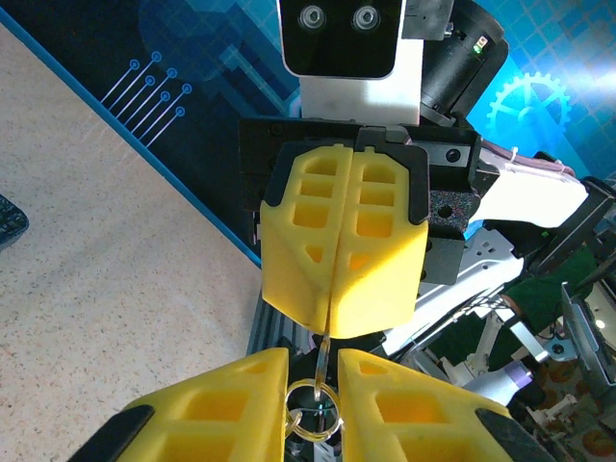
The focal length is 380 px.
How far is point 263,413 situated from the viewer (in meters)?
0.063

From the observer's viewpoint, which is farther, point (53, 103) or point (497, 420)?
point (53, 103)

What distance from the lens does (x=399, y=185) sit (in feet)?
0.387

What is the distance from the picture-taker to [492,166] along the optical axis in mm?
304

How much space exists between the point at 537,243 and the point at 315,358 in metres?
0.297

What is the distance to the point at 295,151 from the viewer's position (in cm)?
13.3

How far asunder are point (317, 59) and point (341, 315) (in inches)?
3.80

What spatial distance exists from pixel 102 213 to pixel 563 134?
0.790 meters

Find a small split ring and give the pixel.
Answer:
(313,409)

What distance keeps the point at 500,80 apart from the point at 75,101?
28.66 inches

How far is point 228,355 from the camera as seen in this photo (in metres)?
0.459

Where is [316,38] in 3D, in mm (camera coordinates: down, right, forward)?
(-69, 3, 134)

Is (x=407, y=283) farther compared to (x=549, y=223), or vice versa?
(x=549, y=223)

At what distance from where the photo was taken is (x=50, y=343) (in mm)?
290

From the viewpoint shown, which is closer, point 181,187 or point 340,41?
point 340,41

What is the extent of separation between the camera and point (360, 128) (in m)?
0.144

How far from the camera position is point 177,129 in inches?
27.83

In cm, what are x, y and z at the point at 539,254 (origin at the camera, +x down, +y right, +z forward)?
(2.7, 26.4, 42.4)

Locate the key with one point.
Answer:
(324,364)
